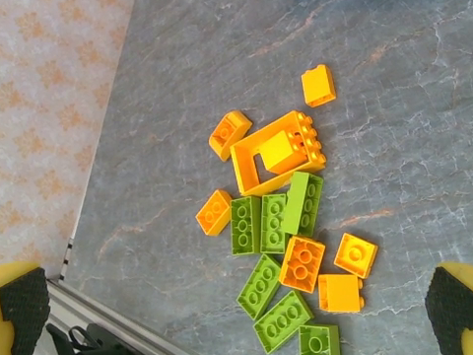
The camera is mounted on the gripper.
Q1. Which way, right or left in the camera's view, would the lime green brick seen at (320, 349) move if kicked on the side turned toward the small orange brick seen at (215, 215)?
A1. Right

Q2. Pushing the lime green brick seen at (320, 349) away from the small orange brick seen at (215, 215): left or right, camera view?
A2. Right

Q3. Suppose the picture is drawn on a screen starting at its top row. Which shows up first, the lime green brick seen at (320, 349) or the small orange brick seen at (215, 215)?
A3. The small orange brick

